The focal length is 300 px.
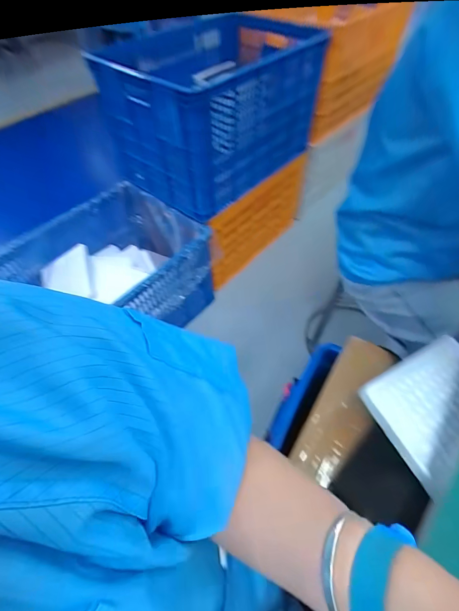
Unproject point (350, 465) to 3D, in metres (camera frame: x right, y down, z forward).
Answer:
(0.171, 0.226, 0.428)

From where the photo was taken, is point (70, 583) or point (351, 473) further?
point (351, 473)

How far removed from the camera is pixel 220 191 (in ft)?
3.426

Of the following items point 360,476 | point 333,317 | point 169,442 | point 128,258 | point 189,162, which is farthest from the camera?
point 333,317

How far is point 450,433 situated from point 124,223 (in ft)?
3.929

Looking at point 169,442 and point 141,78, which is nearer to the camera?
point 169,442

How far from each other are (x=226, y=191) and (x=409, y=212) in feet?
2.116

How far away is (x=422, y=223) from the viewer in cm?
55.9

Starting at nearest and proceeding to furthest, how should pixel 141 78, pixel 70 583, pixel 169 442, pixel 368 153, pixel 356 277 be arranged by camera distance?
pixel 70 583 → pixel 169 442 → pixel 368 153 → pixel 356 277 → pixel 141 78

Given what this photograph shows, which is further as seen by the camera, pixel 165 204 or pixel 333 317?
pixel 333 317

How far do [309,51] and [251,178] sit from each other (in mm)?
463

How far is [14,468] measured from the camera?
108mm

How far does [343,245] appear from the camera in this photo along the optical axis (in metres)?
0.712

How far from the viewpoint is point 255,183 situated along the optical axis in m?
1.133

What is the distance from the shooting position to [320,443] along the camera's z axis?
19.61 inches

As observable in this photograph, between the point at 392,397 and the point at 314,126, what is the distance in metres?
1.264

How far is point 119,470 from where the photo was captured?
137 mm

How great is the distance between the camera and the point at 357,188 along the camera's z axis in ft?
2.043

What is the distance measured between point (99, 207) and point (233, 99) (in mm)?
618

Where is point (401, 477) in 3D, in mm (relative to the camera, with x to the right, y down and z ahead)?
(218, 219, 385)

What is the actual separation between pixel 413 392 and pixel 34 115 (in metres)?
2.566

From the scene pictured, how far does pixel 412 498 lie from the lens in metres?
0.368

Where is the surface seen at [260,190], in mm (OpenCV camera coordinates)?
(118, -444, 1168)
